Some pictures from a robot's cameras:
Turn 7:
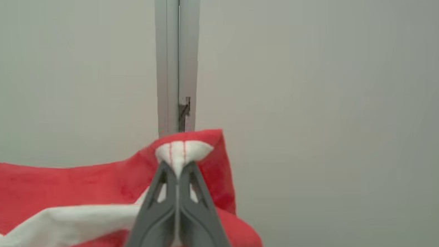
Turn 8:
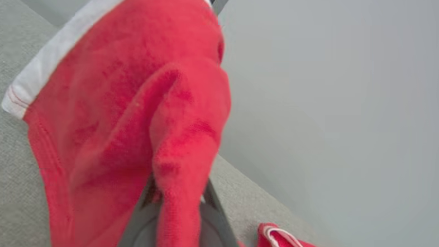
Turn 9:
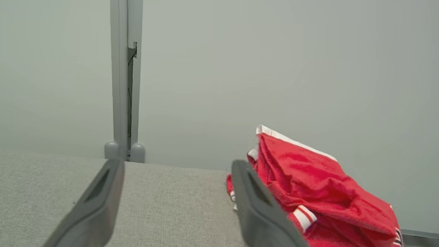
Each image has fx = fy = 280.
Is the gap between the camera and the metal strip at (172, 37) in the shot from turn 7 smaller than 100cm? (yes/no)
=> yes
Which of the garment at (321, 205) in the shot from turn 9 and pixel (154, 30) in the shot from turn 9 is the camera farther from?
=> pixel (154, 30) in the shot from turn 9
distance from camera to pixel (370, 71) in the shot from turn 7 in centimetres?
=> 45.3
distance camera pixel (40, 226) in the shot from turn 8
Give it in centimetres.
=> 16.8
